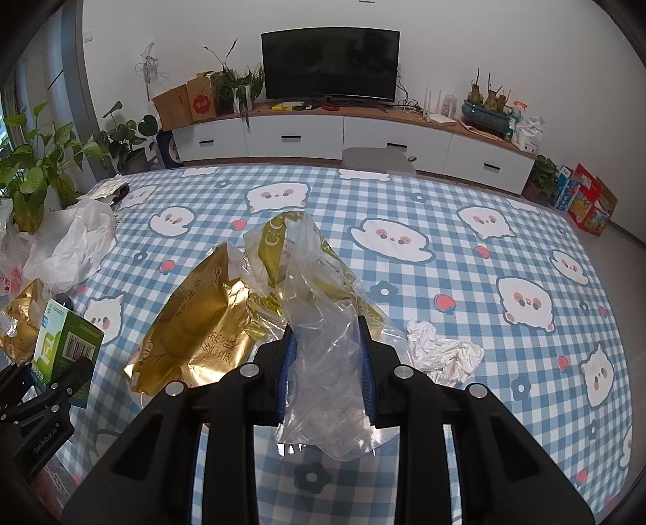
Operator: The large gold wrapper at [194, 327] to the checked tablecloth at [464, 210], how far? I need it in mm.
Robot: They're about 408 mm apart.
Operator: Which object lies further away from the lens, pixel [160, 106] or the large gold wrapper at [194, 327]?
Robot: Pixel [160, 106] is more distant.
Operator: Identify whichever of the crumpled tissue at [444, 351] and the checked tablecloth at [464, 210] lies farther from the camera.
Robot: The checked tablecloth is the farther one.
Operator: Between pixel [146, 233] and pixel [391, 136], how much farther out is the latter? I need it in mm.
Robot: About 818 mm.
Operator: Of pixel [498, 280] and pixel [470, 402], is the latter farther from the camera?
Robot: No.
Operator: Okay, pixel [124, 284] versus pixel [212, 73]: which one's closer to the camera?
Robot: Looks like pixel [124, 284].
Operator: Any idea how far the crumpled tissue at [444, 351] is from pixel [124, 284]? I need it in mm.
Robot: Roughly 392 mm in a straight line.
